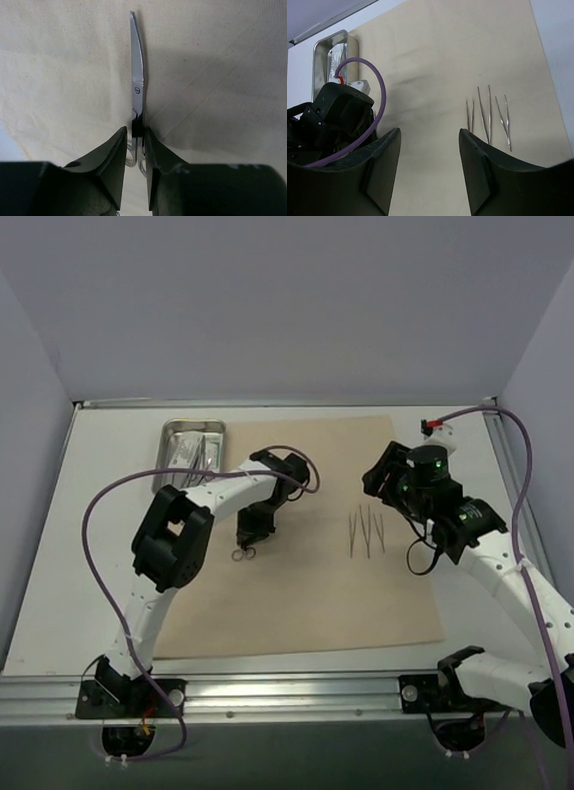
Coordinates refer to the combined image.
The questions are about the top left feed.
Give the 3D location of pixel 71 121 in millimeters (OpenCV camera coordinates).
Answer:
(-73, 12, 180)

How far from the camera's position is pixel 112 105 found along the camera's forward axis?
143 millimetres

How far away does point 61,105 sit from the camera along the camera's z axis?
0.17 m

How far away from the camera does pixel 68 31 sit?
117 millimetres

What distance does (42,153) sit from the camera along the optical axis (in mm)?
261

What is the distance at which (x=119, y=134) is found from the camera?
121 millimetres

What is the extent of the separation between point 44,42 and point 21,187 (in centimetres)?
13.0

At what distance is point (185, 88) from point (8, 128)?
0.27 metres

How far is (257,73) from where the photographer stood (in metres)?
0.09

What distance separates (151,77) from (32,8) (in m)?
0.09

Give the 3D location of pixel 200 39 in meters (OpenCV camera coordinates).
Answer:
(0.030, -0.036, 0.090)

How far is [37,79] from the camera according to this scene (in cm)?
16.1

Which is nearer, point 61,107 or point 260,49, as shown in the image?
point 260,49

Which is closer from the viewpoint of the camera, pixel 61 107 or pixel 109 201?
pixel 109 201

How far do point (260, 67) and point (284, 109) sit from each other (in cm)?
2.9

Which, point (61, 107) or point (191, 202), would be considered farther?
point (61, 107)

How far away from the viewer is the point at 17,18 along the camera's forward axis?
12.7 cm
